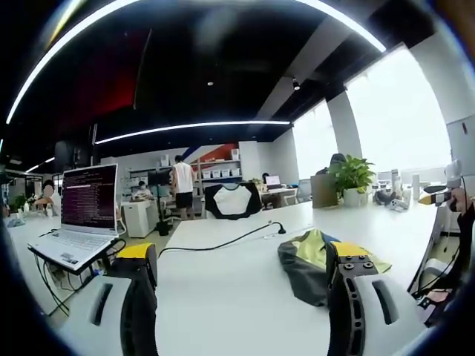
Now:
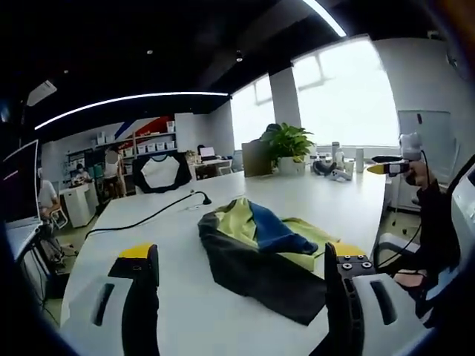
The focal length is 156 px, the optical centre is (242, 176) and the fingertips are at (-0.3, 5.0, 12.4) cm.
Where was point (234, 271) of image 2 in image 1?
[312, 288]
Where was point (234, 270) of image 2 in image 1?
[313, 287]
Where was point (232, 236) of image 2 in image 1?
[309, 261]
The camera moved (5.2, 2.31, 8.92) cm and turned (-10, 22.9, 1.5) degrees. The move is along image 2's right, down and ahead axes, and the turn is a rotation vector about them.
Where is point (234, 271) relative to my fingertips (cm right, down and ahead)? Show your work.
In image 1: (312, 288)
Lens distortion: too large to triangulate
Depth ≈ 22.7 cm
Right of the camera ≈ -1.5 cm
Down from the camera ≈ 16.0 cm
From the fingertips = (right, down, depth) − fingertips = (-1.5, 16.0, 22.7) − (-0.3, 5.0, 12.4) = (-1.2, 11.0, 10.3) cm
Would the fingertips close on that exact spot? no
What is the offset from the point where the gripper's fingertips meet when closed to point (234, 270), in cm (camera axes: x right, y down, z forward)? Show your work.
In image 1: (313, 287)
Lens distortion: too large to triangulate
Depth ≈ 22.8 cm
Right of the camera ≈ -1.4 cm
Down from the camera ≈ 15.9 cm
From the fingertips = (right, down, depth) − fingertips = (-1.4, 15.9, 22.8) − (-0.3, 5.0, 12.4) = (-1.1, 10.9, 10.4) cm
Would the fingertips close on that exact spot? no
